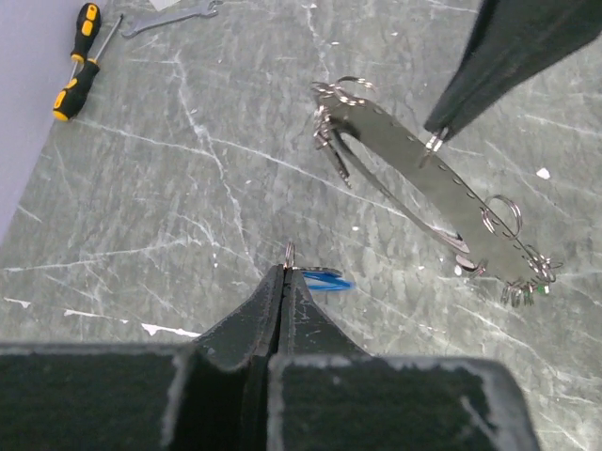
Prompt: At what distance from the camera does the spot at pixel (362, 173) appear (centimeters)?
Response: About 38.0cm

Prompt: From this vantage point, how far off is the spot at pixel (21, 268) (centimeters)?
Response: About 50.9cm

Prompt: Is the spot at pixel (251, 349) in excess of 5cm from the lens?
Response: Yes

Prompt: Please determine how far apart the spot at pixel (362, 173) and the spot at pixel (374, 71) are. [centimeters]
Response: About 12.4cm

